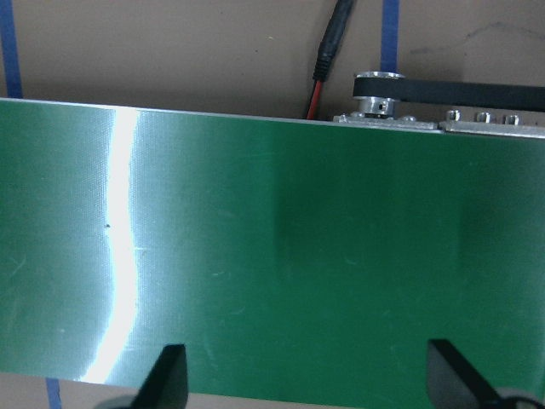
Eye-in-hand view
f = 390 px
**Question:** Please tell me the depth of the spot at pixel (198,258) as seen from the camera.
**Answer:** 20.2 centimeters

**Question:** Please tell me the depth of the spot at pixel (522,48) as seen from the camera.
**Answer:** 24.2 centimeters

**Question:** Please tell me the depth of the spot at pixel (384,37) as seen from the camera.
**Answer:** 24.4 centimeters

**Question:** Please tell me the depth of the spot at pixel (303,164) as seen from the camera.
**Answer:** 19.1 centimeters

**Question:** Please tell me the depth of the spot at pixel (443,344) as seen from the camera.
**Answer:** 13.8 centimeters

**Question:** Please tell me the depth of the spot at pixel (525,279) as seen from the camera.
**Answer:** 19.7 centimeters

